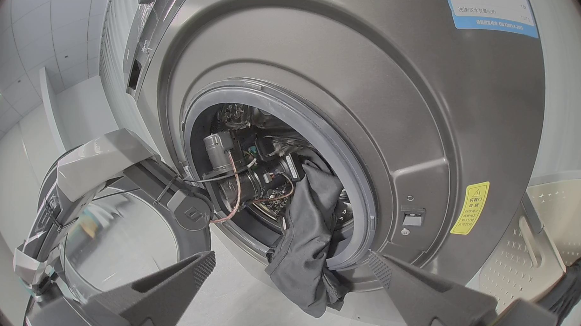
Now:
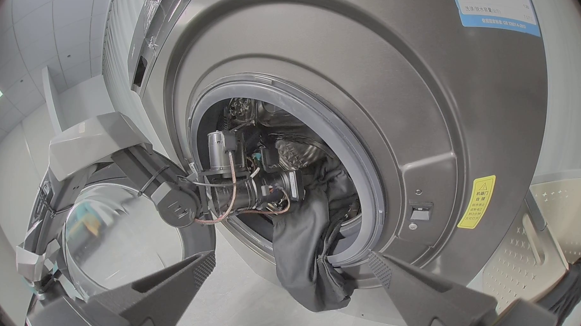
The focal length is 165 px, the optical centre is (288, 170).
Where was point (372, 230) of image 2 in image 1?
[364, 235]
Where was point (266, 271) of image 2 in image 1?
[262, 274]
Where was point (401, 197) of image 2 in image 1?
[392, 203]
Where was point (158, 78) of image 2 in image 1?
[153, 81]
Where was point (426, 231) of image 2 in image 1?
[418, 236]
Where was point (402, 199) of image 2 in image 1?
[394, 205]
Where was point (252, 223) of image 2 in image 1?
[246, 226]
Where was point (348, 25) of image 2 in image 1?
[337, 29]
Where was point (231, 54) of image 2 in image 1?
[221, 59]
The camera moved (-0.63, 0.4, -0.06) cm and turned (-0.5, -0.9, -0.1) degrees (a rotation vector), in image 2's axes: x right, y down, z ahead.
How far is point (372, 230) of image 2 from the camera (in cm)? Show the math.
Same point in image 1: (364, 235)
Lens distortion: too large to triangulate
Depth by eye ≈ 16.1 cm
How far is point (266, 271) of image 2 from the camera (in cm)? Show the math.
Same point in image 1: (262, 274)
Lens distortion: too large to triangulate
Depth by eye ≈ 47.9 cm
